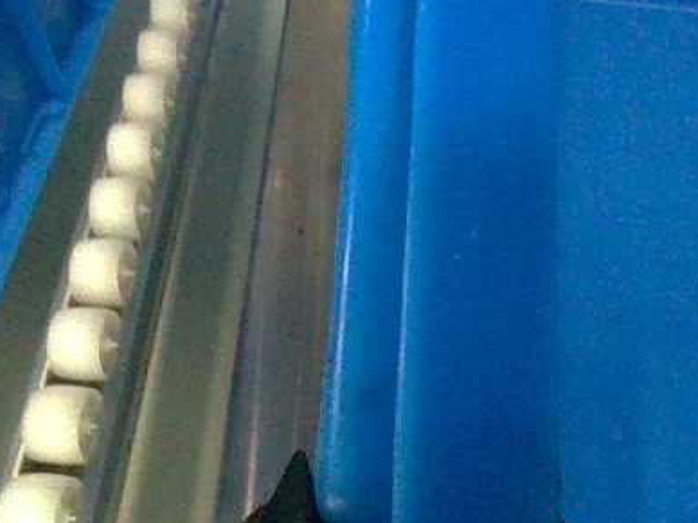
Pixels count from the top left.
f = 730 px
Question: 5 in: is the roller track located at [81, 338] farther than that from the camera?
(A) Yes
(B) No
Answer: (A) Yes

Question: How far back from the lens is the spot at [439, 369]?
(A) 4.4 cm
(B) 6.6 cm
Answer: (B) 6.6 cm

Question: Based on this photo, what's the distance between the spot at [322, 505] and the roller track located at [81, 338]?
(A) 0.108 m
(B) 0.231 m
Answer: (B) 0.231 m

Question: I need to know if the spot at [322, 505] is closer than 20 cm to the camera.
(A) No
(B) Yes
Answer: (B) Yes

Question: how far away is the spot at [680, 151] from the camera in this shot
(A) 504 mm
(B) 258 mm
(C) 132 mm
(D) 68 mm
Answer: (B) 258 mm

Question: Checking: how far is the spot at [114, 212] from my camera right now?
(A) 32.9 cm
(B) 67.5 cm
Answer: (A) 32.9 cm

